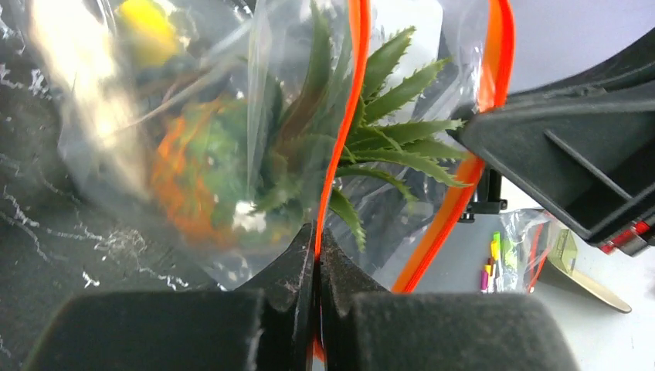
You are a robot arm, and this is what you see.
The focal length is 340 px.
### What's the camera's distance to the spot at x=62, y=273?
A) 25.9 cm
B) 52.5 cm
A

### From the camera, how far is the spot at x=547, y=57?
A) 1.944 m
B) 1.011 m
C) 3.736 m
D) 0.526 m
D

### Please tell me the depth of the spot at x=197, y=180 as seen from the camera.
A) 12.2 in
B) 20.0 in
A

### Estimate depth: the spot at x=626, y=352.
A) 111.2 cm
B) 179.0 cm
B

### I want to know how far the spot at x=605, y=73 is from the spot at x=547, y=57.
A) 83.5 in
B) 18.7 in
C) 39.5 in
B

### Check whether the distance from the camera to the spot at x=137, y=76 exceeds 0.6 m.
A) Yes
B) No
B

